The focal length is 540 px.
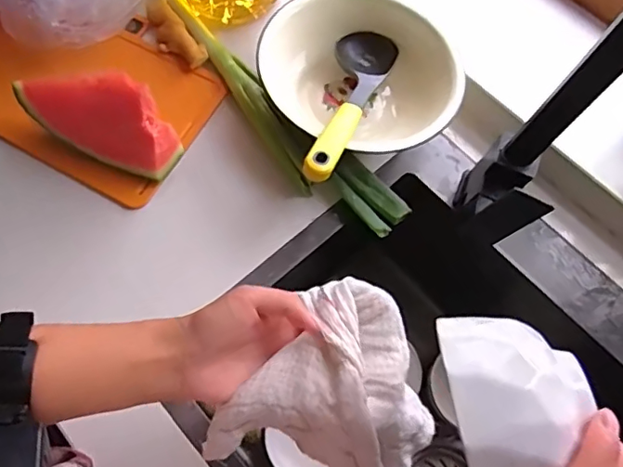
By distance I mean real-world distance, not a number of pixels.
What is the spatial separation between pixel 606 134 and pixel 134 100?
511 millimetres

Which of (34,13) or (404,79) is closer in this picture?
(34,13)

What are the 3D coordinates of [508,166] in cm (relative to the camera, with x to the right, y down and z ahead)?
(20.0, -6.9, 57.7)

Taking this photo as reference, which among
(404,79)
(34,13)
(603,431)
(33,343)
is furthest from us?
(404,79)

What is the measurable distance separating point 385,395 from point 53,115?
0.440 metres

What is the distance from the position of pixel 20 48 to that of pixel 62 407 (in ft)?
1.490

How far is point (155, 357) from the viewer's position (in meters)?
0.361

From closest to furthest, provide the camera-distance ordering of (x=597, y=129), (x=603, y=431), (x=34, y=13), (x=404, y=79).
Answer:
(x=603, y=431), (x=34, y=13), (x=597, y=129), (x=404, y=79)

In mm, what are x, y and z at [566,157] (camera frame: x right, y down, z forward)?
(290, -88, 652)

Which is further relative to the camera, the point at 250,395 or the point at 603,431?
the point at 250,395

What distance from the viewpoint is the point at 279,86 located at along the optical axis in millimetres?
643

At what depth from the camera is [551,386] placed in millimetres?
291

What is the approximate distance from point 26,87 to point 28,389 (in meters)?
0.352

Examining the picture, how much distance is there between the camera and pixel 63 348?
0.341 meters

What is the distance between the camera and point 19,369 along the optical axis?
31.7cm

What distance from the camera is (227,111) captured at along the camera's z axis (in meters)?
0.637

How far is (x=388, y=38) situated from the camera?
687mm

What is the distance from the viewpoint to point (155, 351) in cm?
36.2

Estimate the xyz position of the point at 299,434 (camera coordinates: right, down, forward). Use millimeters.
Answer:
(-10, 141, 385)

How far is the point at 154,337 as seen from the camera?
1.205 ft

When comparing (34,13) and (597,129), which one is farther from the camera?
(597,129)

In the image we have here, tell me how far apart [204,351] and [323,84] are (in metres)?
0.425

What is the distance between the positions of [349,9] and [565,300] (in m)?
0.424
